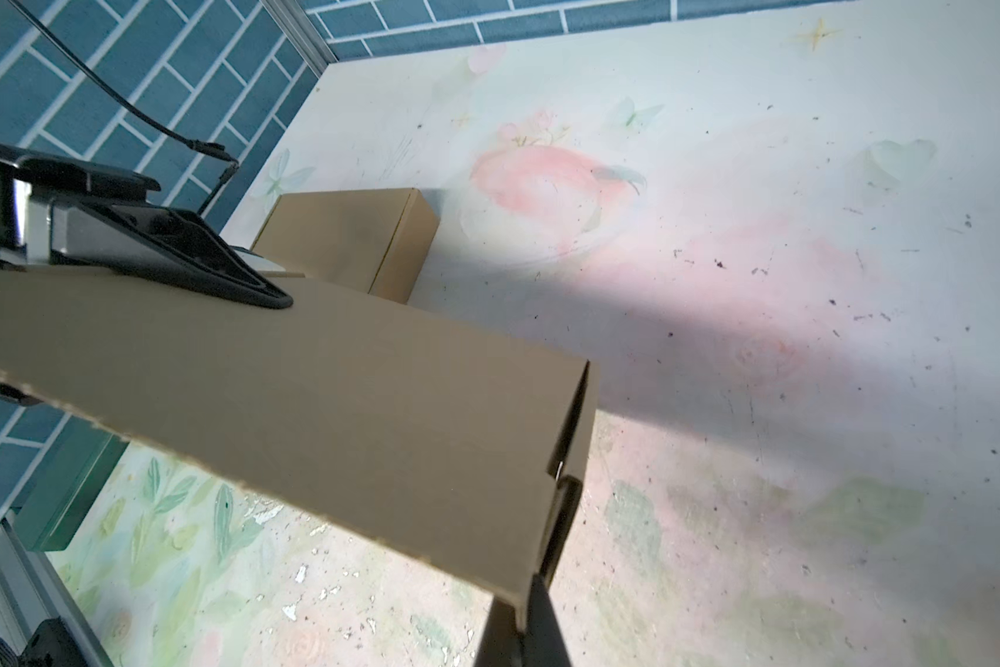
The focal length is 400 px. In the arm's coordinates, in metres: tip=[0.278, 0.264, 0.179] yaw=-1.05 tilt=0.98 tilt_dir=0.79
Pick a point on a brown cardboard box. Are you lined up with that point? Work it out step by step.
Brown cardboard box: pixel (355, 238)
Going straight down, the gripper lands at: (512, 596)
Gap right in the picture ≈ -0.203 m
Gap up in the picture ≈ 0.272 m
Picture right, in the arm's axes = (cos(yaw), sin(yaw)) = (cos(-1.05), sin(-1.05)) = (0.498, -0.867)
Picture up, in the arm's axes = (-sin(yaw), cos(yaw)) = (0.867, 0.498)
Move = gap right * picture right + gap up * picture up = -0.203 * (0.498, -0.867) + 0.272 * (0.867, 0.498) = (0.135, 0.311) m
Target = tip + move = (0.278, 0.264) + (0.135, 0.311) = (0.413, 0.575) m
Length of the move = sqrt(0.135^2 + 0.311^2) = 0.339 m
Lined up (within 0.02 m)? 0.339 >= 0.02, so no
